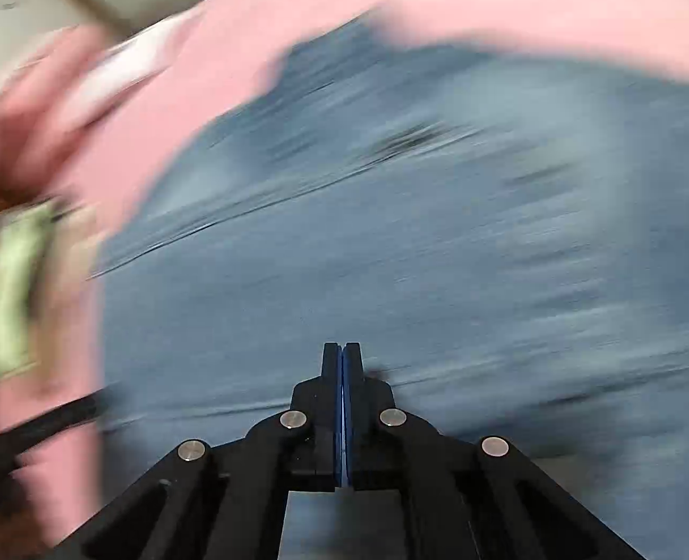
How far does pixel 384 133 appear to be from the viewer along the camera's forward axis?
15.9 cm

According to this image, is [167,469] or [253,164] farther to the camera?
[253,164]

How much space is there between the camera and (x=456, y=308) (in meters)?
0.119

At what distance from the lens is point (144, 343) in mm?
188

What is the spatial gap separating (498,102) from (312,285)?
132 mm

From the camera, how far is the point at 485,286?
11.6cm

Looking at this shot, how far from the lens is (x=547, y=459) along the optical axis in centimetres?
8.7

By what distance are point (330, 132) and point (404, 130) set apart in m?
0.045

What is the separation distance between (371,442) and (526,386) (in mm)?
63

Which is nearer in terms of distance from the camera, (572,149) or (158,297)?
(572,149)

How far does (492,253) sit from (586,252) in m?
0.040

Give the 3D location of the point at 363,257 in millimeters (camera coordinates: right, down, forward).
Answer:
(8, -9, 141)

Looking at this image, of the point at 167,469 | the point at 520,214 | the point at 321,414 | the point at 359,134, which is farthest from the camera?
the point at 359,134

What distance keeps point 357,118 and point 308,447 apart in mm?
166

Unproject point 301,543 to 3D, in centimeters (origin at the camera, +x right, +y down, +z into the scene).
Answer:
(-1.8, 11.7, 10.9)

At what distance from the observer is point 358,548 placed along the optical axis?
100 millimetres

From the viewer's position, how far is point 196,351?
0.543ft

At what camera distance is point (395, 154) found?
15.2 cm

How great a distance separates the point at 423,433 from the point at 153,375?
0.574ft

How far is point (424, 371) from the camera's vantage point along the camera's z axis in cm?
11.7

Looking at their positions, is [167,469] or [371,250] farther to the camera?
[371,250]

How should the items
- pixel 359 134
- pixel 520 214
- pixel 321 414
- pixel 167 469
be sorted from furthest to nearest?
pixel 359 134 > pixel 520 214 > pixel 321 414 > pixel 167 469

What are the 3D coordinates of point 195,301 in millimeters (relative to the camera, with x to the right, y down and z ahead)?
(-86, 13, 177)
